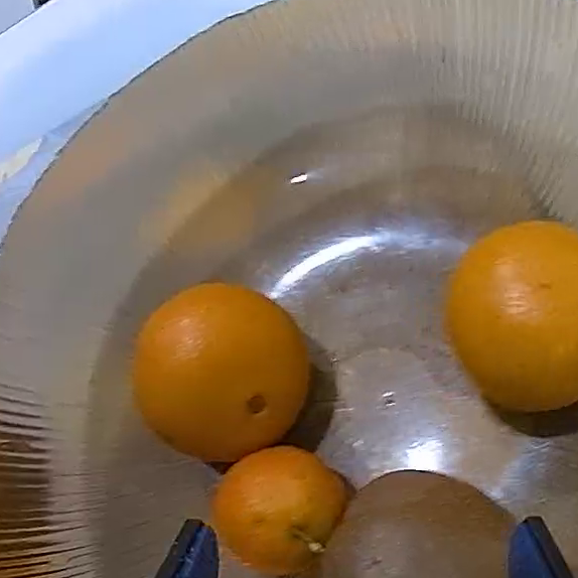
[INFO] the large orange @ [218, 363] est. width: 5.6 centimetres.
